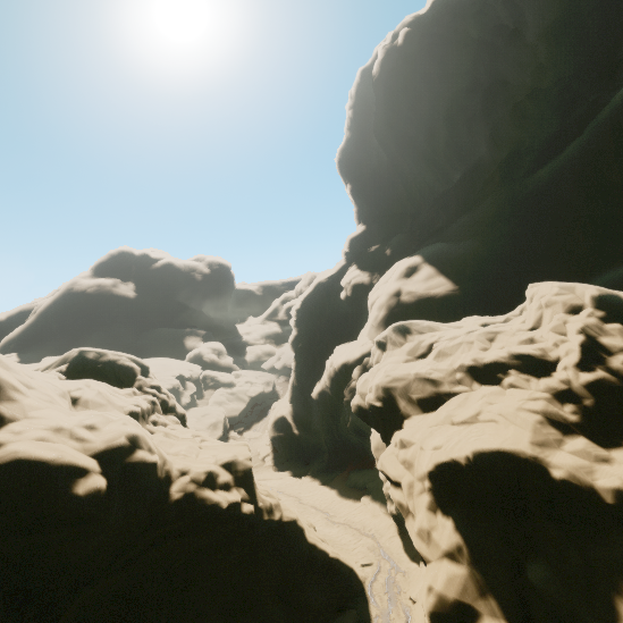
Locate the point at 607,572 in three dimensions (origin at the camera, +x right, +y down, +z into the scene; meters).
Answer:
(6.65, 5.83, 8.01)

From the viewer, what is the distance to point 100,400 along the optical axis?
13.3m

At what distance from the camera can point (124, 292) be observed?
266 feet

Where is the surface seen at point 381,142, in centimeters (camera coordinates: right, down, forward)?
(758, -1804, 3783)

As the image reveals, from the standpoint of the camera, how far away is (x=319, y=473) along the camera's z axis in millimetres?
34974

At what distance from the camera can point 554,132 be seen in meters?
30.4

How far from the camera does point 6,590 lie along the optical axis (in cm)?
903

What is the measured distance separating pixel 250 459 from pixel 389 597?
9.05m

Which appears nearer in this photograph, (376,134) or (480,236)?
(480,236)

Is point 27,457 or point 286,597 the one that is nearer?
point 27,457

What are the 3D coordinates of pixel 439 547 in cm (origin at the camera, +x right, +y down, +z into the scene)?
(353, 642, 993)

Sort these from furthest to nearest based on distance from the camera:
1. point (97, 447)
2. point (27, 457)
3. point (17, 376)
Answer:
point (17, 376)
point (97, 447)
point (27, 457)

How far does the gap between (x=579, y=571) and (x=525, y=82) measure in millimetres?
37846

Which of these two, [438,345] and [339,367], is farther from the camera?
[339,367]

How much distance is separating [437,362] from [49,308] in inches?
3375

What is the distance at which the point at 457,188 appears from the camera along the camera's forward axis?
35351 millimetres

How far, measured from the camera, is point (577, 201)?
82.8 ft

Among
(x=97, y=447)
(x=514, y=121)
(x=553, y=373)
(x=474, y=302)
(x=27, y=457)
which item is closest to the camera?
(x=27, y=457)

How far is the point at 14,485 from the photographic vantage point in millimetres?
8196

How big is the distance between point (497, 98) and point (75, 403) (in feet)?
124

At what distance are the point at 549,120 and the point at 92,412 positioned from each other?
38.3 m

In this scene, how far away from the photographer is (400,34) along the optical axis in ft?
110

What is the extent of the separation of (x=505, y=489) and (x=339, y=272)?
3385 cm
